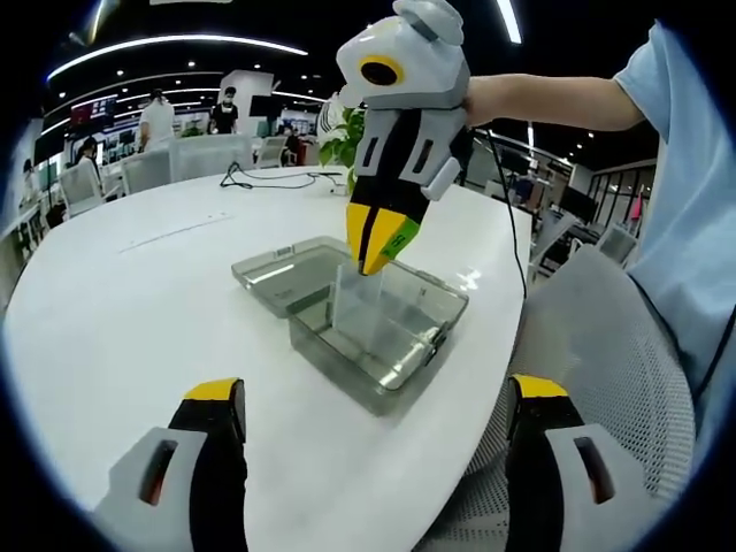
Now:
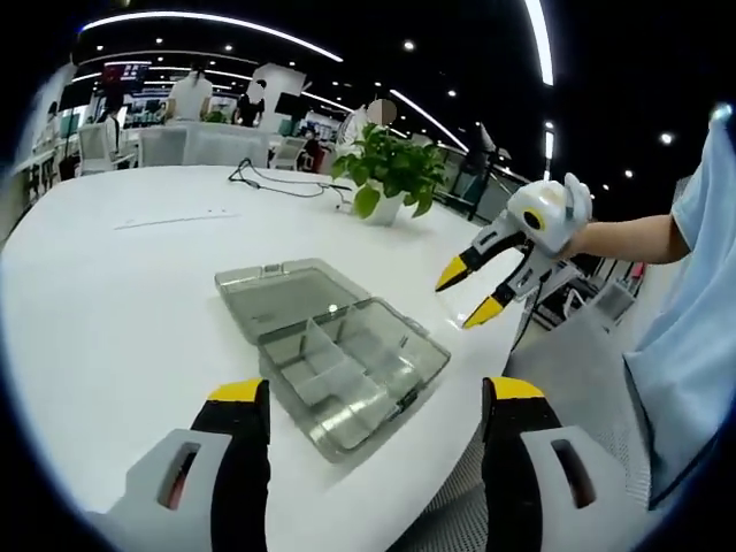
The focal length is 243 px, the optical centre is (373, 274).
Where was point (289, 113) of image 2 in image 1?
[263, 114]
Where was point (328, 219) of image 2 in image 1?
[325, 202]
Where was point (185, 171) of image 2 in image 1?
[176, 188]
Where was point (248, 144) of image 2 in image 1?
[231, 151]
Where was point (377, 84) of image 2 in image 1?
hidden
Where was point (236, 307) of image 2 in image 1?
[258, 289]
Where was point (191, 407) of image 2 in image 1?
hidden
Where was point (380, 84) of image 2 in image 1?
hidden
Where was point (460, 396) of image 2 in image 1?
[484, 339]
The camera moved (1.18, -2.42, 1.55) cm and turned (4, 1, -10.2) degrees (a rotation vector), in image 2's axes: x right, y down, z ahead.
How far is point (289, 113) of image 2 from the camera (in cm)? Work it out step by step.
Match in image 1: (263, 114)
Lens distortion: too large to triangulate
Depth ≈ 303.1 cm
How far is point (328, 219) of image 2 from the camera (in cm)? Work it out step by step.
Match in image 1: (325, 202)
Lens distortion: small
With the camera's turn undone = (325, 202) rotated by (-4, -1, 10.2) degrees = (333, 212)
Shift in y = 212 − 219 = -7 px, too small to triangulate
Depth ≈ 62.4 cm
